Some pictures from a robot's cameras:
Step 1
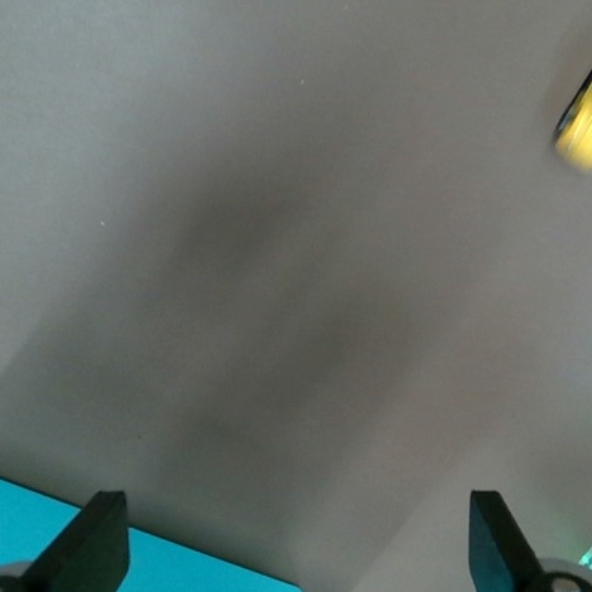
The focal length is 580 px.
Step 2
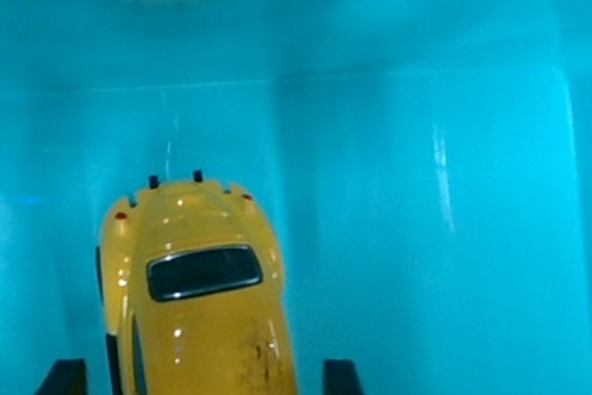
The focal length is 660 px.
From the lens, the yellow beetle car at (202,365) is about 13.8 centimeters away.
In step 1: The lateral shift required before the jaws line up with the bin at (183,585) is 9.5 centimeters left.
